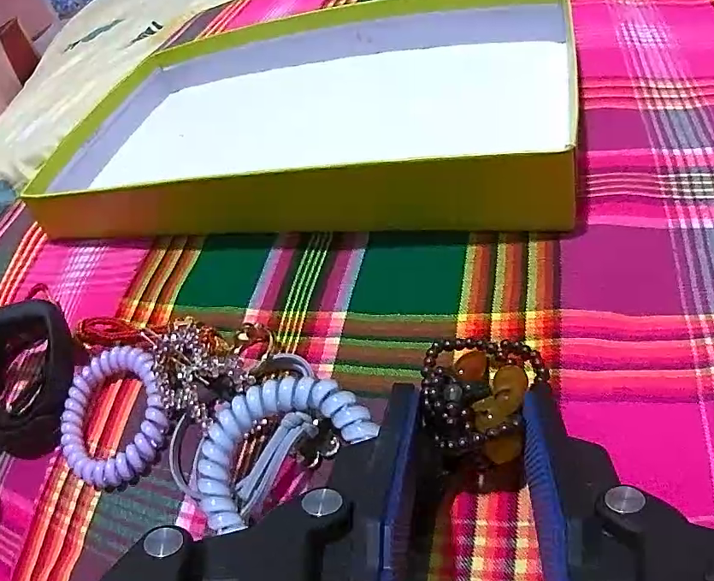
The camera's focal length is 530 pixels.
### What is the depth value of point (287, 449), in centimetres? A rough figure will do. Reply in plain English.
It's 13 cm away.

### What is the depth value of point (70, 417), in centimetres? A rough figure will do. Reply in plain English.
It's 17 cm away.

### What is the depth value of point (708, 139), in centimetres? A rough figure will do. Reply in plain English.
It's 17 cm away.

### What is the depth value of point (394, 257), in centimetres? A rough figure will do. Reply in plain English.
It's 18 cm away.

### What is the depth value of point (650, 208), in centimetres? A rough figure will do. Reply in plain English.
It's 16 cm away.

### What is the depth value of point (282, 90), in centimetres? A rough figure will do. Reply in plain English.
It's 29 cm away.

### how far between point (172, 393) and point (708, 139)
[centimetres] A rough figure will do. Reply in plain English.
About 22 cm, straight-line.

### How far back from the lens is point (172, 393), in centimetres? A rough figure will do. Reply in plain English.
About 16 cm from the camera.

